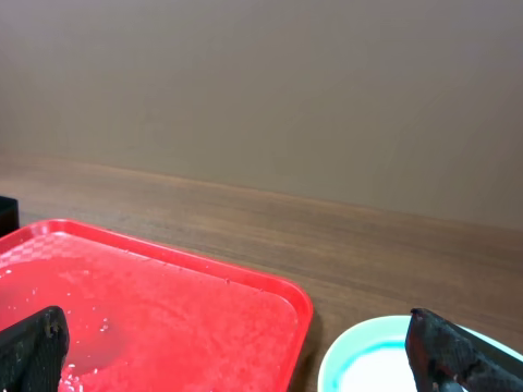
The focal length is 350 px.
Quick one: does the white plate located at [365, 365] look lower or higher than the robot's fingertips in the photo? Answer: lower
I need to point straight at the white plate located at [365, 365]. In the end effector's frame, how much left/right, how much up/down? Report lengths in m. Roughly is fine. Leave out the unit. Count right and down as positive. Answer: 0.11, 0.19
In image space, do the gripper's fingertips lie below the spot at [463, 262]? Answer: yes
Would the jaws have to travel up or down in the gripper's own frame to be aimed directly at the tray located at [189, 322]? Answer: down
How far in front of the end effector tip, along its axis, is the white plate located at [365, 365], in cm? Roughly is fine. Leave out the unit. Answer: 14
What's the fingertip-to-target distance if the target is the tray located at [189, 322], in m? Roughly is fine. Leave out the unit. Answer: 0.27
